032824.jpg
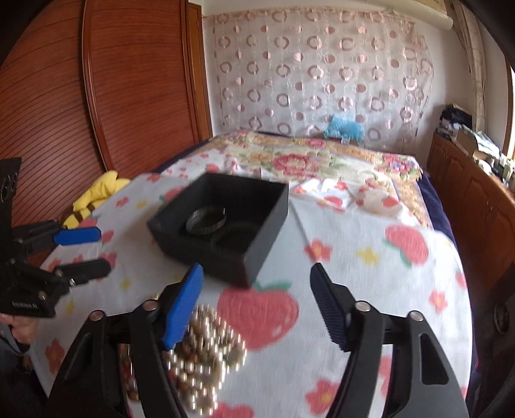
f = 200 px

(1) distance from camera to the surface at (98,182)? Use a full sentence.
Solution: The camera sees the surface at (98,182) at a depth of 51.4cm.
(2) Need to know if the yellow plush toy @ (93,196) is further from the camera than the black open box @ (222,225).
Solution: yes
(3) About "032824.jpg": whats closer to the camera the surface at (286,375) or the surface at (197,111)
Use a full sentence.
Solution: Of the surface at (197,111) and the surface at (286,375), the one nearer the lens is the surface at (286,375).
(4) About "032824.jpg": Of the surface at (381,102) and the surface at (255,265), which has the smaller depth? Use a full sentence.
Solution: Looking at the surface at (381,102) and the surface at (255,265), the camera sits closer to the surface at (255,265).
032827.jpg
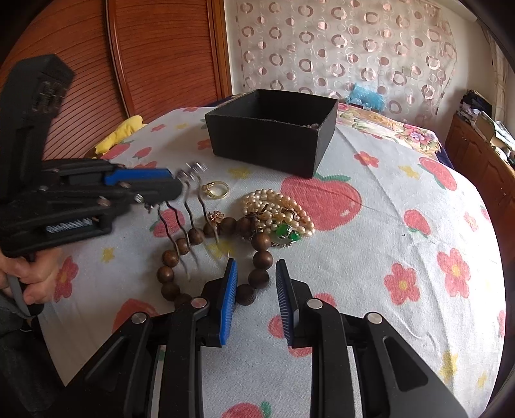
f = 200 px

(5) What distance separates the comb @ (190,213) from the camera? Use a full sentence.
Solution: The range from the camera to the comb @ (190,213) is 17.7cm.
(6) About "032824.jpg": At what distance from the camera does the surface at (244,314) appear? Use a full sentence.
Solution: The surface at (244,314) is at a depth of 17.6cm.
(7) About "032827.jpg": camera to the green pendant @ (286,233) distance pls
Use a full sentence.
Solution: Along the camera's viewing axis, the green pendant @ (286,233) is 14.2cm out.
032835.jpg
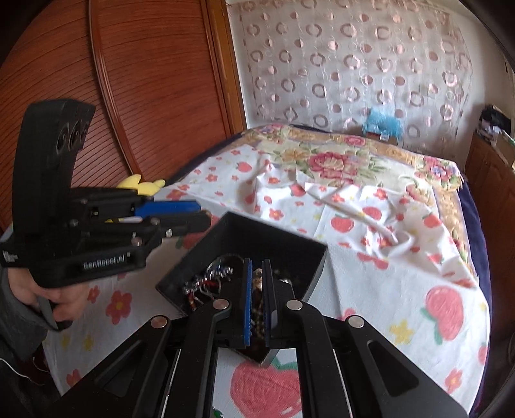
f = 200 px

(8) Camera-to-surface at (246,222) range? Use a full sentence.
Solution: The estimated depth of the surface at (246,222) from the camera is 22.6cm.
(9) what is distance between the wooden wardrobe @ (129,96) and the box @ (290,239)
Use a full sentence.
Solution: The distance of the wooden wardrobe @ (129,96) from the box @ (290,239) is about 91.8cm.
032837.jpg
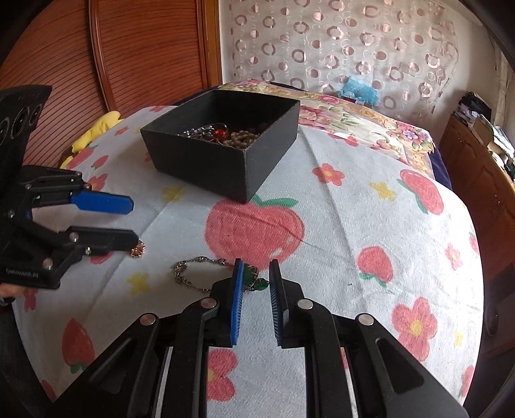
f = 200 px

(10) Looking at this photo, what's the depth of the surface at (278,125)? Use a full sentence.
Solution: The estimated depth of the surface at (278,125) from the camera is 16.3cm.
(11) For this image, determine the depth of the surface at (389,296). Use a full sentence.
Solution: The distance from the camera to the surface at (389,296) is 11.8cm.
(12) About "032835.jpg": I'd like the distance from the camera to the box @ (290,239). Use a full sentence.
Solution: The camera sees the box @ (290,239) at a depth of 20.0cm.
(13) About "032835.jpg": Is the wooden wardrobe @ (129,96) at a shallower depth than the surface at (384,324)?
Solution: no
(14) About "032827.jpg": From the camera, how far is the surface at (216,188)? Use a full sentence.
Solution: The distance between the lens and the surface at (216,188) is 19.4cm.
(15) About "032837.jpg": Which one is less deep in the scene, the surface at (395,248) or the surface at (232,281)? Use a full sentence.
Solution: Weighing the surface at (395,248) against the surface at (232,281) for camera distance, the nearer is the surface at (232,281).
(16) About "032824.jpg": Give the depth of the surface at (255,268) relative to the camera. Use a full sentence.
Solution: The distance between the lens and the surface at (255,268) is 19.4cm.
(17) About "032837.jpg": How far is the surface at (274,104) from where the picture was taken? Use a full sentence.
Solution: By my estimate, the surface at (274,104) is 20.7cm from the camera.
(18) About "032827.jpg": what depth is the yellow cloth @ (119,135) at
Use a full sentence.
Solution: By my estimate, the yellow cloth @ (119,135) is 50.3cm from the camera.
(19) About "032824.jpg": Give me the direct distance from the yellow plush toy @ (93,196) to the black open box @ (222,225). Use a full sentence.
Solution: A straight line from the yellow plush toy @ (93,196) to the black open box @ (222,225) would be 56.9cm long.
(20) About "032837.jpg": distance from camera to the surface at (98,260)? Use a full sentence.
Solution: From the lens, the surface at (98,260) is about 13.7cm away.
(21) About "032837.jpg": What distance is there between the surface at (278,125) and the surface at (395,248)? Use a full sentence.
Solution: The segment joining the surface at (278,125) and the surface at (395,248) has a length of 15.2cm.
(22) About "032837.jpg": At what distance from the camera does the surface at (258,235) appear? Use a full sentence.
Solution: The distance from the camera to the surface at (258,235) is 15.5cm.
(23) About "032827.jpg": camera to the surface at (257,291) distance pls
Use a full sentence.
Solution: The distance from the camera to the surface at (257,291) comes out to 12.5cm.
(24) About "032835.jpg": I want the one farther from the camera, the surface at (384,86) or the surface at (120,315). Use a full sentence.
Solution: As for the surface at (384,86) and the surface at (120,315), the farther away is the surface at (384,86).
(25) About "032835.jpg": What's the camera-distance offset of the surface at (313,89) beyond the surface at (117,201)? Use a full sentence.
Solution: Along the optical axis, the surface at (313,89) lies beyond the surface at (117,201) by 143.4cm.
